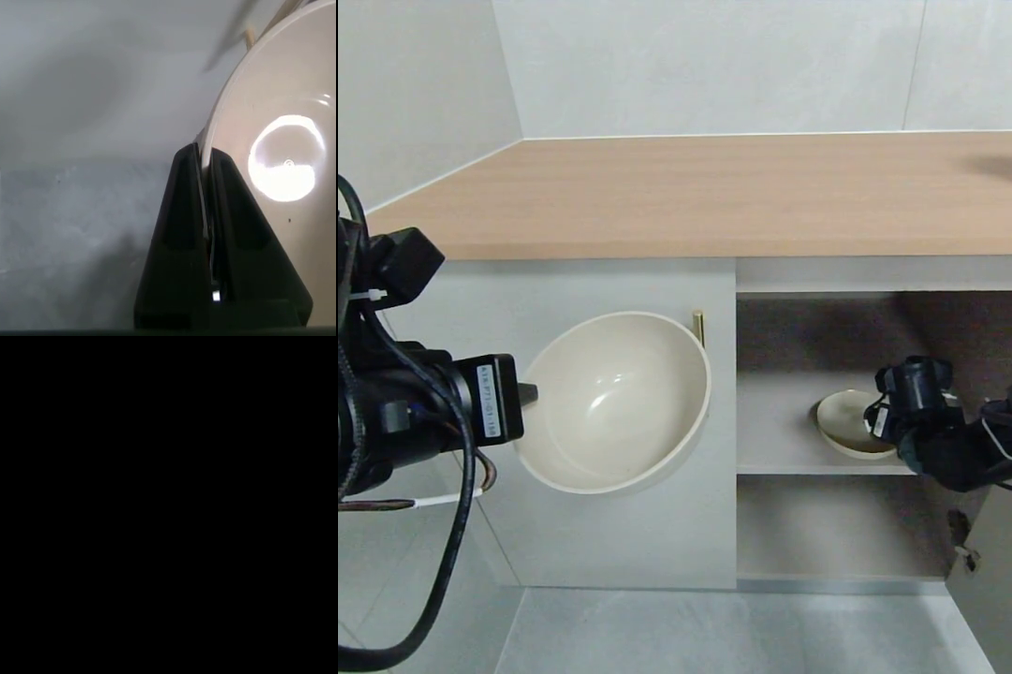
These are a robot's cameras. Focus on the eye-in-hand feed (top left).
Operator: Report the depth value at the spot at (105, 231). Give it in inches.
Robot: 29.7
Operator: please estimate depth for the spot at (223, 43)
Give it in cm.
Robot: 30.2
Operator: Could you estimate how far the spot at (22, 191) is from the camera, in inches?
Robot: 28.7
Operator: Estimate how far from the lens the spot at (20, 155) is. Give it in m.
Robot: 0.574
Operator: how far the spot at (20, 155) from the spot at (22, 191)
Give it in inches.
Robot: 7.4
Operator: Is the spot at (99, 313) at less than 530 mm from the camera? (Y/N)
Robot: N
